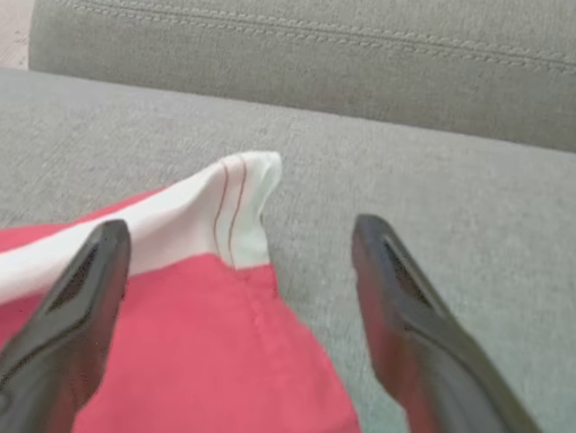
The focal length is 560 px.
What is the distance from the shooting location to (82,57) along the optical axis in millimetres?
385

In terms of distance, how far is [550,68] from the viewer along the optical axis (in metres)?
0.326

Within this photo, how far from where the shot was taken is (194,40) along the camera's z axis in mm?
361

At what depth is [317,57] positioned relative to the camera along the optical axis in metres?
0.349

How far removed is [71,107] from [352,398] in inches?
6.55

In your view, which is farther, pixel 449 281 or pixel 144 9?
pixel 144 9

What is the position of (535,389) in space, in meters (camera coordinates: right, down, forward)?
(0.061, 0.042, 0.145)

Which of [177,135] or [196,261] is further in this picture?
[177,135]

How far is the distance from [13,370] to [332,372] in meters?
0.087

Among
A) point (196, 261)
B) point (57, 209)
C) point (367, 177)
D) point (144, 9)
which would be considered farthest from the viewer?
point (144, 9)

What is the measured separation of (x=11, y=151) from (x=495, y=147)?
19.3cm

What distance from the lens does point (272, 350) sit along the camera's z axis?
0.477 ft

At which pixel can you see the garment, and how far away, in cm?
(209, 419), 13.3 cm

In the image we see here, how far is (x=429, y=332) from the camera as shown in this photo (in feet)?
0.266

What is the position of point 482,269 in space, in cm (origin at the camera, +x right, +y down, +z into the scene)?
(5.7, 1.5, 17.3)

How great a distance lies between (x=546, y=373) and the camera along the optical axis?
14.9 centimetres

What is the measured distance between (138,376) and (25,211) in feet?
0.250

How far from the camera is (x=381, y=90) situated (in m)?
0.346
